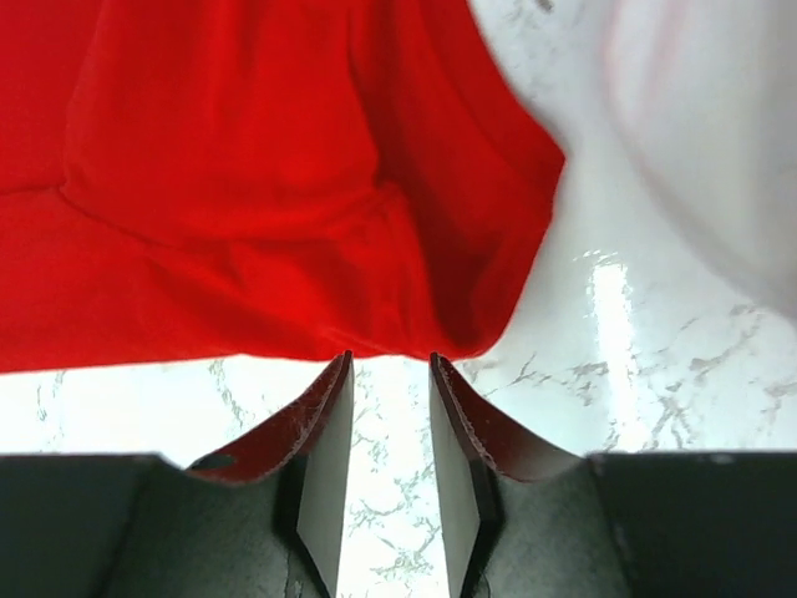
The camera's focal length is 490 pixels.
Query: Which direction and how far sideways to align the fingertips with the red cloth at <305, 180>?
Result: Left: 3.8 cm
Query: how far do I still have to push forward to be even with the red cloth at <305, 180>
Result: 10.1 cm
